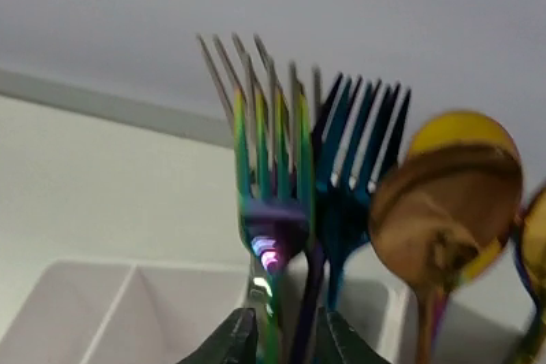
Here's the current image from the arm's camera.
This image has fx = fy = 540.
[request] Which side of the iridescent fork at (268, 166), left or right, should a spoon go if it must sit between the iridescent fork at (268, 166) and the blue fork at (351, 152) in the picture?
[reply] right
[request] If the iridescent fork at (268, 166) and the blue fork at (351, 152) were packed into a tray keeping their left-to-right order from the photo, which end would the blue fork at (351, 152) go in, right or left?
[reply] right
